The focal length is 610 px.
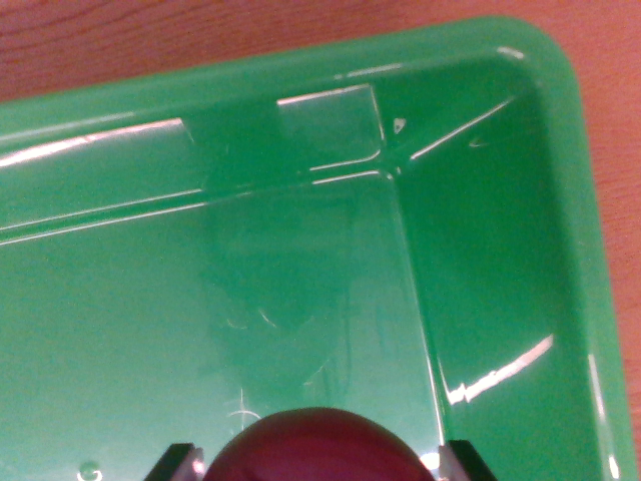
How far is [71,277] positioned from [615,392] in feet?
0.759

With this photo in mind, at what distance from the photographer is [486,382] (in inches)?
9.99

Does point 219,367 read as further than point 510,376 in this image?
Yes

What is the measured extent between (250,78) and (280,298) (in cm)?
15.5

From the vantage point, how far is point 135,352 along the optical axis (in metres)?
0.293

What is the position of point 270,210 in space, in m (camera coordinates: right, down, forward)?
(-0.026, -0.018, 0.293)

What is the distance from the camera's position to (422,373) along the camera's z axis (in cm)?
30.6

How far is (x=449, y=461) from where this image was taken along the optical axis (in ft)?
0.440

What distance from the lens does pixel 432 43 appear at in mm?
160

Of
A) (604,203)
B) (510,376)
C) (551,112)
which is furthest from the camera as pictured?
(604,203)

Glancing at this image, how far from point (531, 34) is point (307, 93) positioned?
0.061 meters

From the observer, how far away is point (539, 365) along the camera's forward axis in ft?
0.677

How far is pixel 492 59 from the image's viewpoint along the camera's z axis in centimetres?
16.5

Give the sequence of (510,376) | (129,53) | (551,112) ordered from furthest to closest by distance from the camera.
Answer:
(129,53) > (510,376) > (551,112)

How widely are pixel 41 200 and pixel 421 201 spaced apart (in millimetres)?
168

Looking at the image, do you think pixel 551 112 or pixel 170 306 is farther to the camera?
pixel 170 306

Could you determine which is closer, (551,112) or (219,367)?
(551,112)

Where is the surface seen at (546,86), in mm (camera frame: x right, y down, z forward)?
(60, -44, 167)

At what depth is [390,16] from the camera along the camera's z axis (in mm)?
293

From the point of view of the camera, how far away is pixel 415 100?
204 millimetres

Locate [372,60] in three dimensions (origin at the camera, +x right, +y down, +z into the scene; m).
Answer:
(0.012, -0.048, 0.159)

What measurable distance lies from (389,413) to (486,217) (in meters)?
0.132

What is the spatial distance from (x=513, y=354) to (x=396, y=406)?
0.324ft
